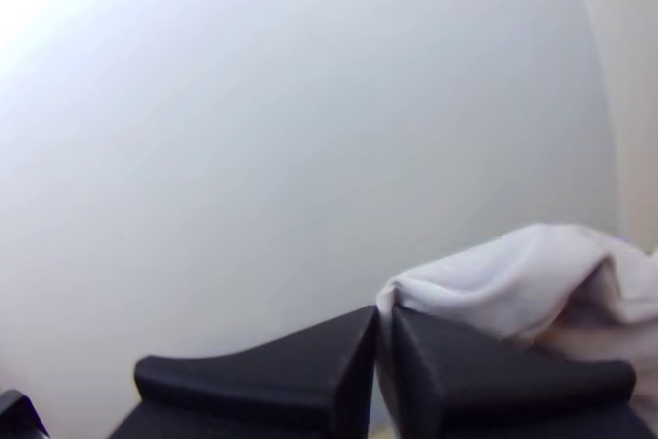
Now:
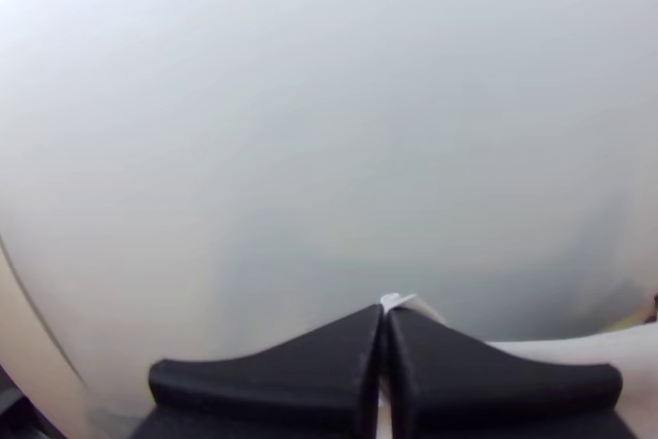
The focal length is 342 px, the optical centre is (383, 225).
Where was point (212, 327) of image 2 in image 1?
hidden
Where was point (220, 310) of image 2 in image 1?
hidden
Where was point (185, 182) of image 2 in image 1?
[132, 268]
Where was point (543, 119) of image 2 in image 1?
[431, 151]
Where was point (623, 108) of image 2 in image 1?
[506, 121]
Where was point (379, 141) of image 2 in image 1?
[290, 204]
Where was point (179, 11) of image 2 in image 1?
[108, 116]
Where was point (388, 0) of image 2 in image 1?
[275, 81]
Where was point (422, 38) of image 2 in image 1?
[308, 107]
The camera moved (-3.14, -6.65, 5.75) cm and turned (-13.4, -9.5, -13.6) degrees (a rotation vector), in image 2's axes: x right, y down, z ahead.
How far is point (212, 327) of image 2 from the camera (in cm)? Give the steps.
Match in image 1: hidden, so can't triangulate
Depth by eye: about 56.3 cm
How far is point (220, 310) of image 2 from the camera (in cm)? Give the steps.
Match in image 1: hidden, so can't triangulate
Depth by eye: about 55.1 cm
